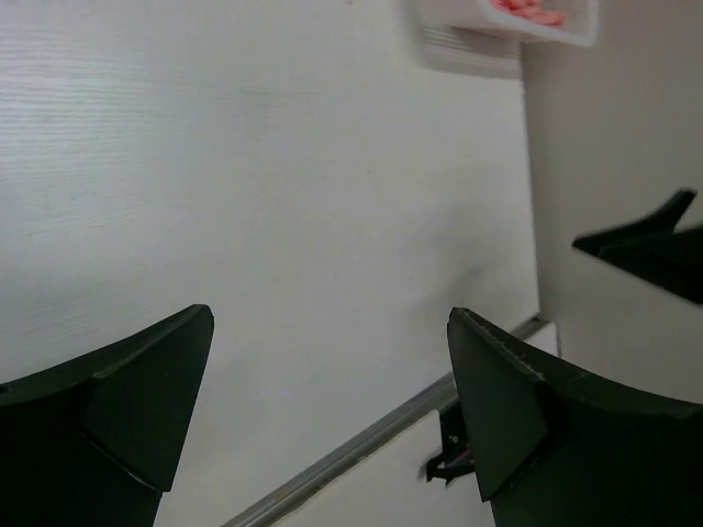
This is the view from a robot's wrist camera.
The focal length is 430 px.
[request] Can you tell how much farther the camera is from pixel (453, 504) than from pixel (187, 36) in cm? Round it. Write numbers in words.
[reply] Thirty centimetres.
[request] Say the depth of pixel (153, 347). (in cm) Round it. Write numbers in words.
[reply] Eleven centimetres.
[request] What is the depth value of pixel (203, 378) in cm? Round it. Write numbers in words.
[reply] Thirty-seven centimetres.
